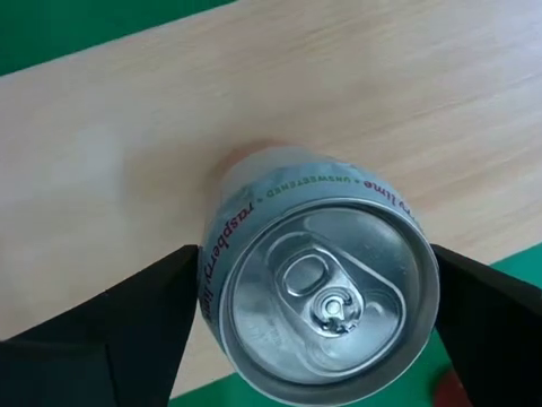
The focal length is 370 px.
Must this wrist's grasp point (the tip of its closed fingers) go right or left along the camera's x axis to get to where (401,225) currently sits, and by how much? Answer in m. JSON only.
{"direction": "right", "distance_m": 0.018}

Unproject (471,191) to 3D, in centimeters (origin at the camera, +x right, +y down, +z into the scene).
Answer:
(12.6, -0.7, 22.5)

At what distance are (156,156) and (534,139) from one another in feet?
0.75

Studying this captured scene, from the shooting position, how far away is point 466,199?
8.89 inches

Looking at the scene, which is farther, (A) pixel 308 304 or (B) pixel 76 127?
(B) pixel 76 127

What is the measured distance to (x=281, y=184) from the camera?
3.58 inches

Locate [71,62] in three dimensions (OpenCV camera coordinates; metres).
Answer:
(-0.094, -0.067, 0.176)

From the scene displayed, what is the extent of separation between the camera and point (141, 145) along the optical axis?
190 millimetres

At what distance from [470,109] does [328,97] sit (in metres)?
0.09

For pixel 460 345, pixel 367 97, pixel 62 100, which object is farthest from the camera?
pixel 367 97

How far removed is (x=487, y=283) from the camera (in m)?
0.08

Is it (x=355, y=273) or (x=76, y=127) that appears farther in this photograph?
(x=76, y=127)

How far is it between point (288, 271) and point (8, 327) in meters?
0.19

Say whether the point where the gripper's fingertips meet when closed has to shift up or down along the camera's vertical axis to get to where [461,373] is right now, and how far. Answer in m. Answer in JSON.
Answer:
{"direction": "down", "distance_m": 0.022}

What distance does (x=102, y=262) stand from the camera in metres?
0.20

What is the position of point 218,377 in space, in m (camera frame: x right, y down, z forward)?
(-0.032, 0.107, 0.227)

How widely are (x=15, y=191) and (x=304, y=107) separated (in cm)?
15.3

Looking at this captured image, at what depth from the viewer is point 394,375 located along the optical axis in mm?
95

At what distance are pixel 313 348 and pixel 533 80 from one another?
0.727 feet

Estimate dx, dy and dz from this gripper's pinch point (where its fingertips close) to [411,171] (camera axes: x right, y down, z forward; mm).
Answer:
(70, -38, 107)

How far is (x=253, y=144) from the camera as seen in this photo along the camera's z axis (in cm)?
19.9

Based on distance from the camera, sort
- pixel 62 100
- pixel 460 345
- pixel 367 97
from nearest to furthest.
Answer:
pixel 460 345, pixel 62 100, pixel 367 97

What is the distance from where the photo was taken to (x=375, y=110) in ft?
0.67

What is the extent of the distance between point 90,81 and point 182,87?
0.141 feet

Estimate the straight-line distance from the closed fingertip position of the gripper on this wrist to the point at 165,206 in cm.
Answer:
11.6

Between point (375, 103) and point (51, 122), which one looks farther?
point (375, 103)

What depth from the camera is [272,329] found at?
0.297 ft
